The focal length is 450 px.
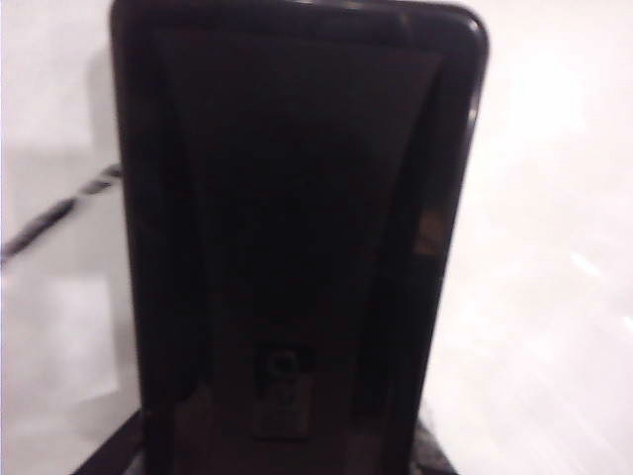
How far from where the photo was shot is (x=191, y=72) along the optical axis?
0.210ft

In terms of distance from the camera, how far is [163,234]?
0.232 feet

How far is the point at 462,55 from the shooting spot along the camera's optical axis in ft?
0.21

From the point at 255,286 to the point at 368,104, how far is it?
0.112 feet

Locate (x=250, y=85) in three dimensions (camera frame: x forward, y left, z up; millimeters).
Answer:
(65, 10, 22)

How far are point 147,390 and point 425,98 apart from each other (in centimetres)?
6.6

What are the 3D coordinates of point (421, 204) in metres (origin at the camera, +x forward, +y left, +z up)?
(0.072, -0.016, 0.005)

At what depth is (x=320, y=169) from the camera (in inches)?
2.73

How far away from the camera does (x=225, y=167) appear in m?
0.07

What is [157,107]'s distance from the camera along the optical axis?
65mm

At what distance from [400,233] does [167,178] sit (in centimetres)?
3.7

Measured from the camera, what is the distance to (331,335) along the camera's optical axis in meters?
0.08

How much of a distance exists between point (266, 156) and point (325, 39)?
0.061 feet

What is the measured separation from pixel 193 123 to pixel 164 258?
0.86 inches

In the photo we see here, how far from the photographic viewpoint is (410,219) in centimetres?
7.2

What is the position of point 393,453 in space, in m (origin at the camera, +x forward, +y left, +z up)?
(0.083, -0.013, -0.040)

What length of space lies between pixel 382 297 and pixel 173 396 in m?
0.04

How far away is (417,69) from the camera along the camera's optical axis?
65mm
